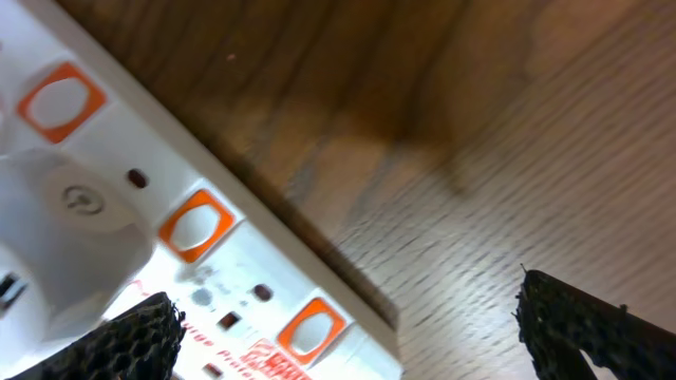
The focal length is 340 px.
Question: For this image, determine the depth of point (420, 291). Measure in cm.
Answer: 13.6

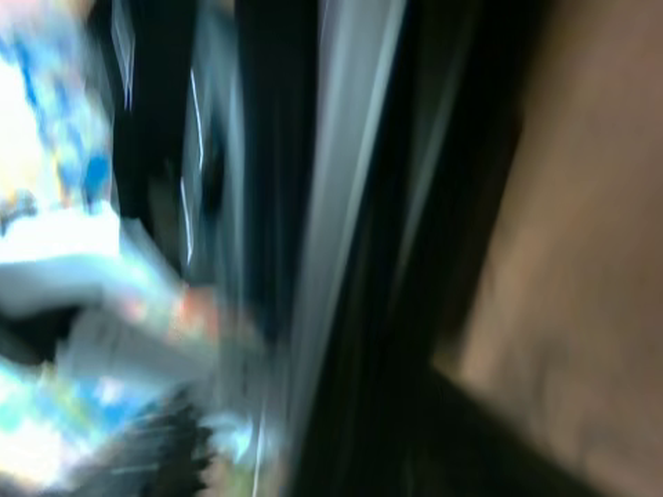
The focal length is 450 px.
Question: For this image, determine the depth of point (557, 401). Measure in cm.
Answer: 38.1

